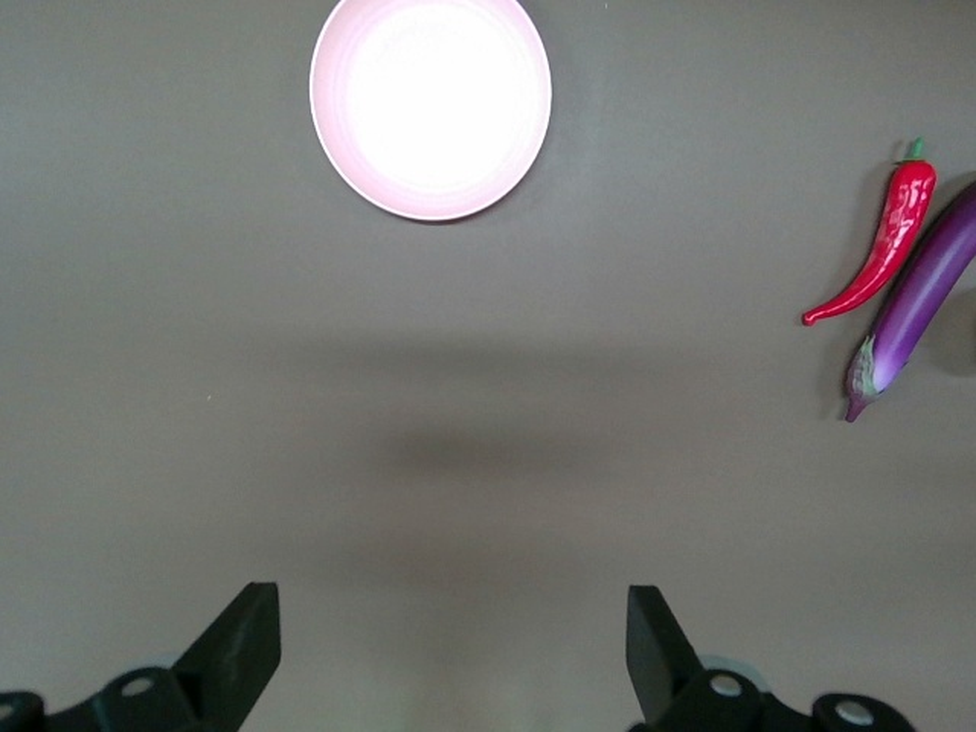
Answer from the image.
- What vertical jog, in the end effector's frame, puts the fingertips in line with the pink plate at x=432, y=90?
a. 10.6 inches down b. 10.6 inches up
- b.
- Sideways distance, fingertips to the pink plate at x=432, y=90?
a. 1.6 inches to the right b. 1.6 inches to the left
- b.
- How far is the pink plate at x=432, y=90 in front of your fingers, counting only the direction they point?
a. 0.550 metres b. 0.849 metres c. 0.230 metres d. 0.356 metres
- d.
